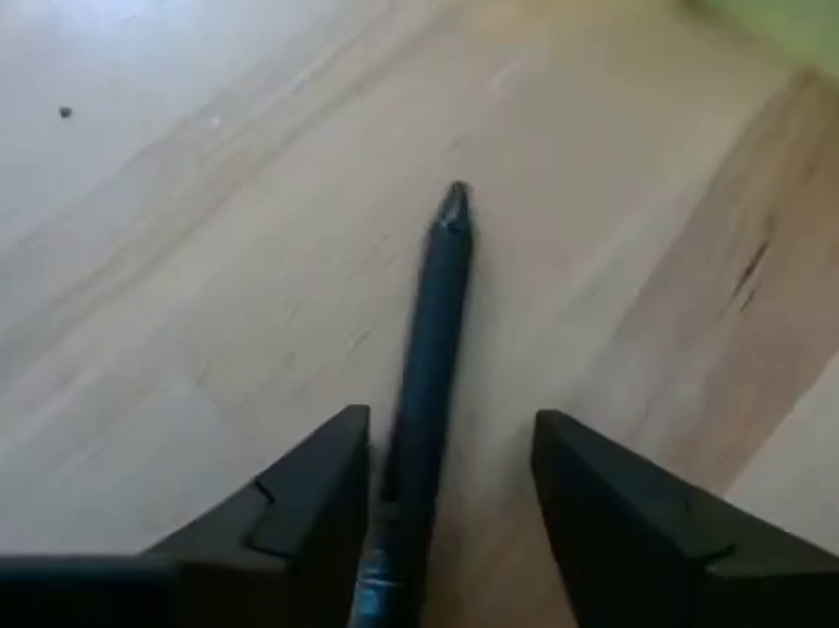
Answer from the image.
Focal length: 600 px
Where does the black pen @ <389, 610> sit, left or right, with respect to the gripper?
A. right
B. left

B

